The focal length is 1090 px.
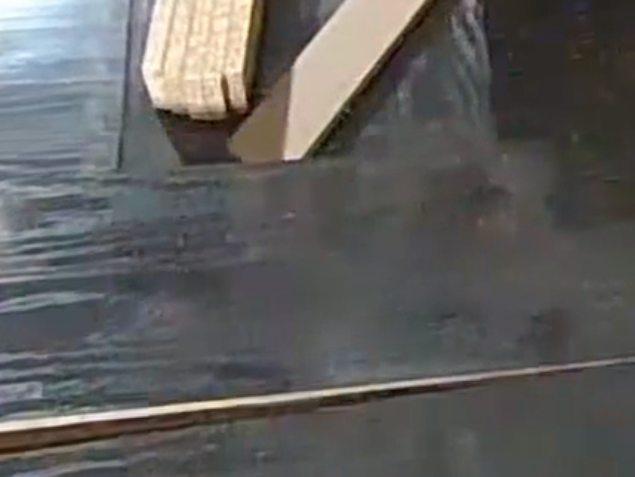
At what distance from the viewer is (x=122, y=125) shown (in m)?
0.882

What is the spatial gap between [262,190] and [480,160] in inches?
15.18

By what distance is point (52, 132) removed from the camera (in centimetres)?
88.9

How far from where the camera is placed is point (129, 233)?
50.6 cm

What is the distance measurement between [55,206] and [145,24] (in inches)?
15.29

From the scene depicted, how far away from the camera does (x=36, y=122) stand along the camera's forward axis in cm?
89.4

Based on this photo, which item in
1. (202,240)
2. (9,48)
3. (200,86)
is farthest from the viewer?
(9,48)

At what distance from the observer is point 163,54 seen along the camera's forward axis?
0.845 m

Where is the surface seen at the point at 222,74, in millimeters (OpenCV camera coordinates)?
(-73, -126, 832)

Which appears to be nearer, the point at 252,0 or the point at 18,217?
the point at 18,217

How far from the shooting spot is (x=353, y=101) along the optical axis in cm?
86.9

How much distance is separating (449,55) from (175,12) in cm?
22.6

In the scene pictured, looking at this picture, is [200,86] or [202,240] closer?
[202,240]

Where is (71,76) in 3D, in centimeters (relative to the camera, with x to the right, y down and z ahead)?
(-20.6, -13.6, 90.7)

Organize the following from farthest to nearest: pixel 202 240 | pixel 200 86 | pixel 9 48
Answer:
pixel 9 48 > pixel 200 86 > pixel 202 240

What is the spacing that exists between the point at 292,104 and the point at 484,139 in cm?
16.3

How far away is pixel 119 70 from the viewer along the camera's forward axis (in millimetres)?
900

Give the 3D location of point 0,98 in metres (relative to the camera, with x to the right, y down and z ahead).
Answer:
(-0.264, -0.117, 0.903)

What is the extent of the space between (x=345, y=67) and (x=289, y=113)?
62 mm

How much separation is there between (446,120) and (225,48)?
18.8 cm

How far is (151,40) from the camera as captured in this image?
84.9 cm

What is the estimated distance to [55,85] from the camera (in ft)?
2.977
